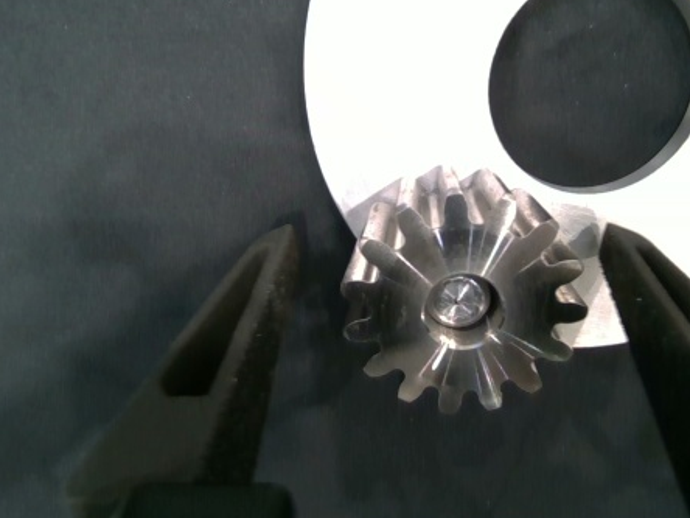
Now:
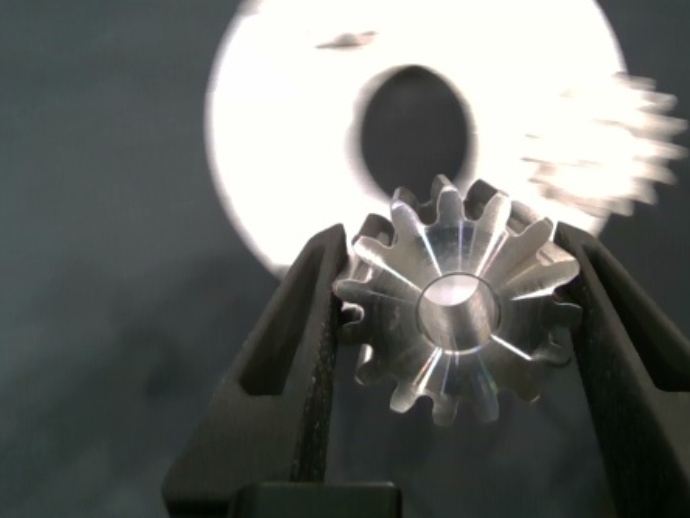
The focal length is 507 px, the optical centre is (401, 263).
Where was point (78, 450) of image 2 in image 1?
[84, 440]
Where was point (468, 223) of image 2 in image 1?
moved
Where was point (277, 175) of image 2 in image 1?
[394, 107]
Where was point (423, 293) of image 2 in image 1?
moved
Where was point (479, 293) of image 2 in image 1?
moved
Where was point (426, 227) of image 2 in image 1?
moved
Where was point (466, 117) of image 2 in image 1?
out of view
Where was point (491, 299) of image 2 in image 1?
moved
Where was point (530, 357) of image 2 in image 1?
moved
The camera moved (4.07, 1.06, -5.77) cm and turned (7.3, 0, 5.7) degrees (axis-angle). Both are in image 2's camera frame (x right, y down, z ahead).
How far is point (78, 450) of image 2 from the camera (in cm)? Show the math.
In image 1: (84, 440)
Lens distortion: small
Corrected for the turn = (84, 440) rotated by (-7.3, 0, -5.7) degrees = (89, 550)
Disparity in y = 550 - 450 = 100 px
Pixels from centre = 550 - 263 = 287 px
Depth = (focal length * move down - pixels from centre * move ahead) / disparity = (507 * 1.06 - 287 * (-5.77)) / 100 = (537.42 - (-1655.99)) / 100 = 2193.41 / 100 = 21.9 cm
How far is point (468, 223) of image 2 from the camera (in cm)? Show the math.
In image 1: it moved, so can't triangulate
Estimated depth ≈ 9.7 cm
